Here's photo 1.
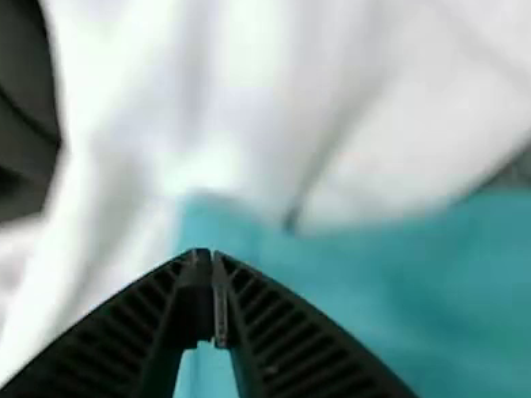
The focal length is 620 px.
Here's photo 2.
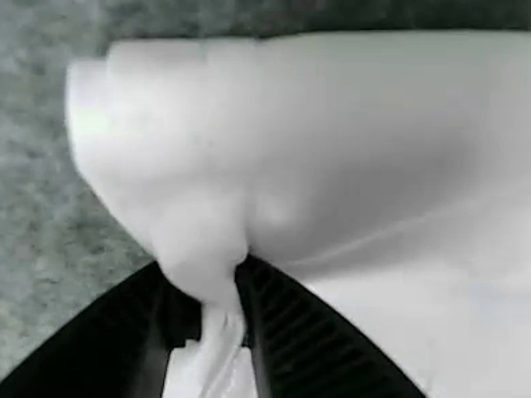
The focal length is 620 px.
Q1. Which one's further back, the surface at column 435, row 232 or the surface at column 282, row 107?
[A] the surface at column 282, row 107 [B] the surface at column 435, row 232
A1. B

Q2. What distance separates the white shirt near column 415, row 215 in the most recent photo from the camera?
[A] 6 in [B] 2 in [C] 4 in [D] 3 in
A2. C

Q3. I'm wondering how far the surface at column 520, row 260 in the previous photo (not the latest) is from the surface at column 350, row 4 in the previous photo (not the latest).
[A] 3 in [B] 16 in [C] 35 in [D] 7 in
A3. A

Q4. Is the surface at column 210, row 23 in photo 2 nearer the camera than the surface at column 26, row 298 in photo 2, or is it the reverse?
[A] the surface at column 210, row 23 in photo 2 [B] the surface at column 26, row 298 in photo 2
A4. A

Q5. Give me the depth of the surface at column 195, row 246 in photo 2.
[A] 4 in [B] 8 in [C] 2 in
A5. A

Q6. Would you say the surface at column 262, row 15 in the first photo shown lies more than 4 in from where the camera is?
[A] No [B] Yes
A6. B

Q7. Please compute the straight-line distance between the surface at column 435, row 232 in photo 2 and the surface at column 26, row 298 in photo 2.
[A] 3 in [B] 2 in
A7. A

